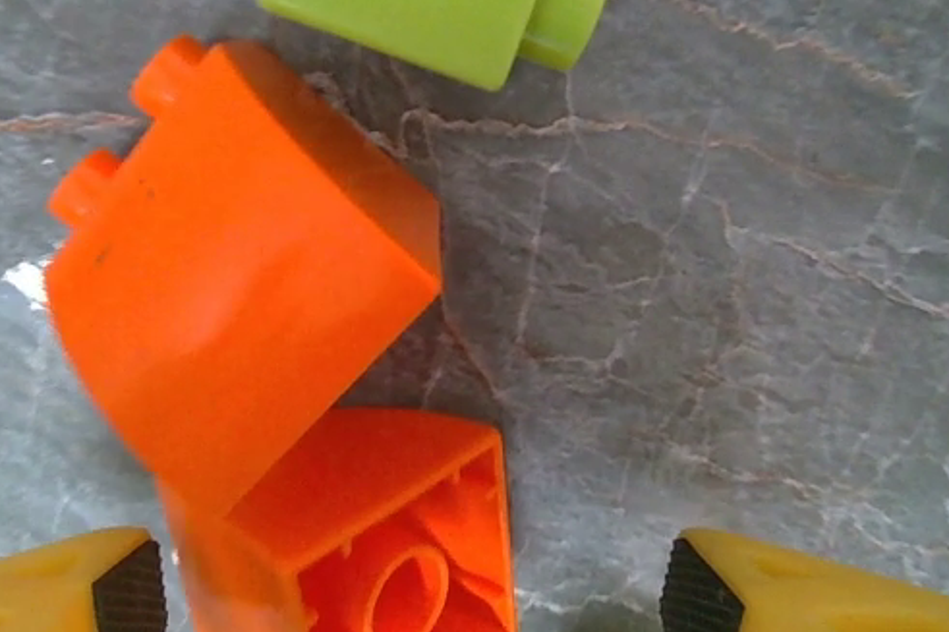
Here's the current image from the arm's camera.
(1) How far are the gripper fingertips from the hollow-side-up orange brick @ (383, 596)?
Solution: 7 mm
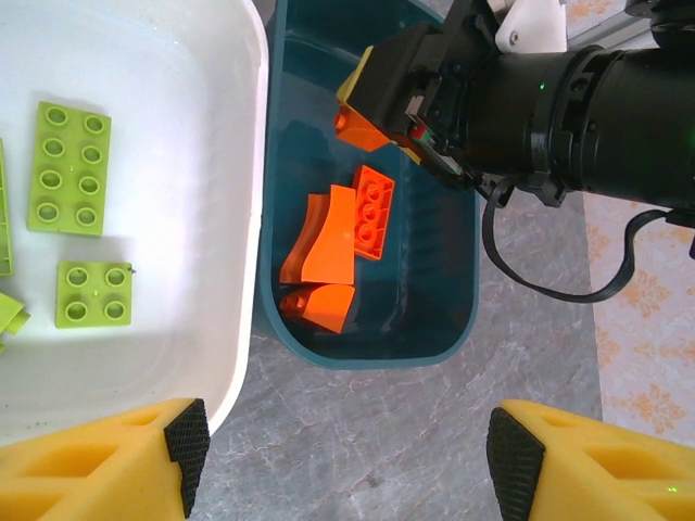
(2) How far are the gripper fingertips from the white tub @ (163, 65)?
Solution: 241 mm
